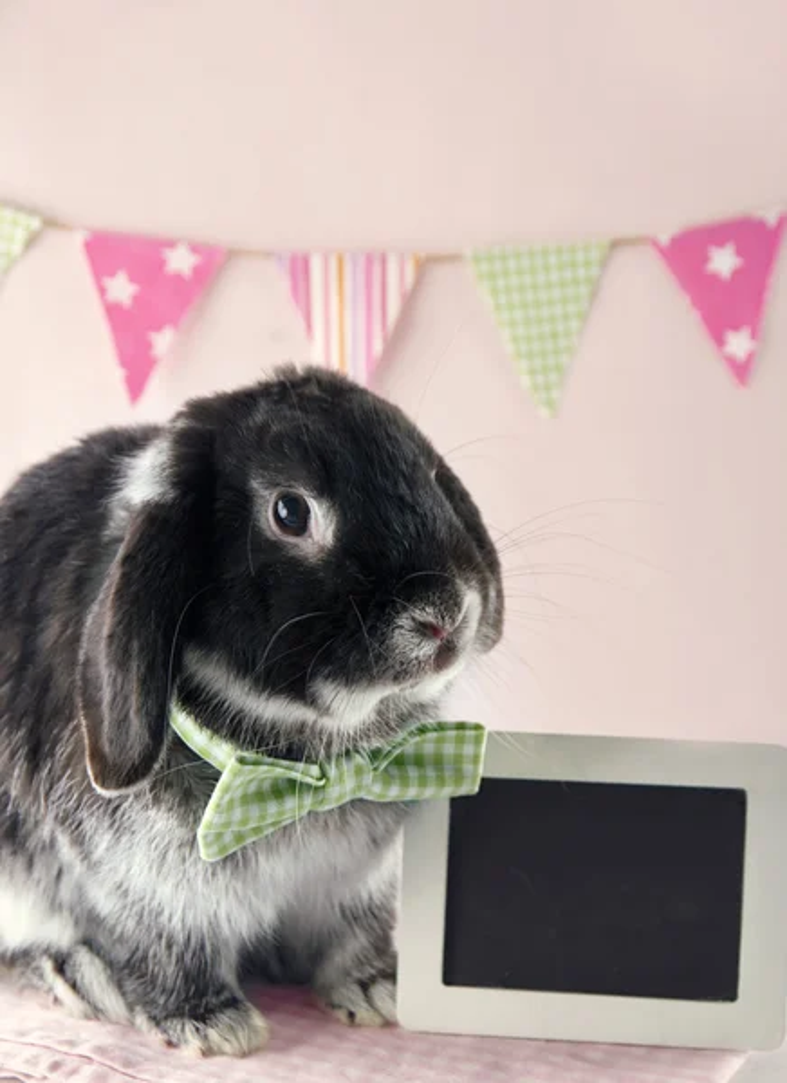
The z-distance from the camera to the green gingham bow tie at (327, 780) is 63.4 cm.
Ranking the black chalkboard surface at (594, 890) and the surface at (647, 340) by depth, the farther comes out as the surface at (647, 340).
Of the surface at (379, 450) and the surface at (322, 53), the one in front from the camera's view is the surface at (379, 450).
The surface at (111, 681) lies at roughly 59.7 cm from the camera.
